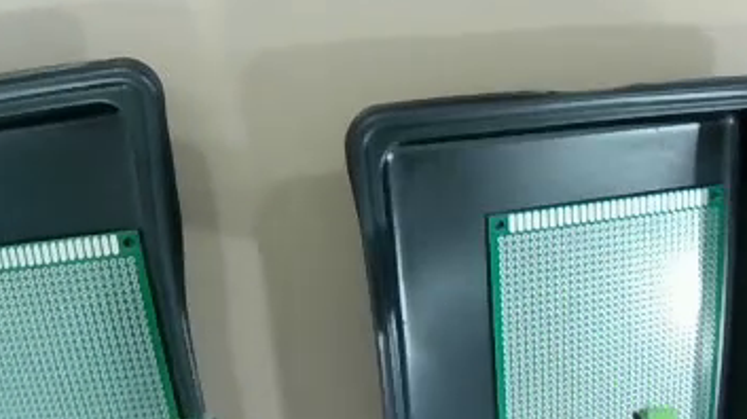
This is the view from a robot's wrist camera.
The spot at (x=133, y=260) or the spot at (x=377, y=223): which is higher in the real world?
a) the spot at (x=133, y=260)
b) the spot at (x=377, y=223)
b

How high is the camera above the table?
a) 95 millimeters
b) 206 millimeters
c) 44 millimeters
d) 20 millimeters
b

